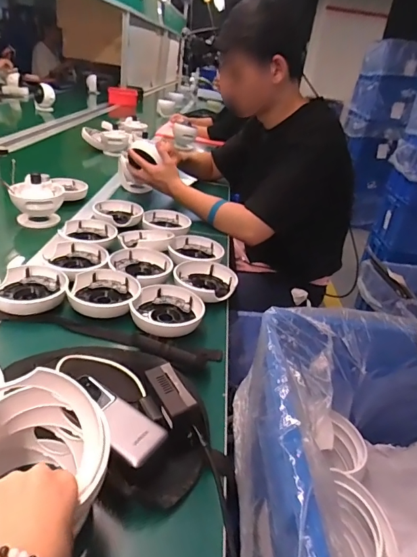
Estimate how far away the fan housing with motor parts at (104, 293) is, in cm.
67.9
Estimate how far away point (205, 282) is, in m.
0.73
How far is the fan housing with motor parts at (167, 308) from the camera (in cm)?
65.8
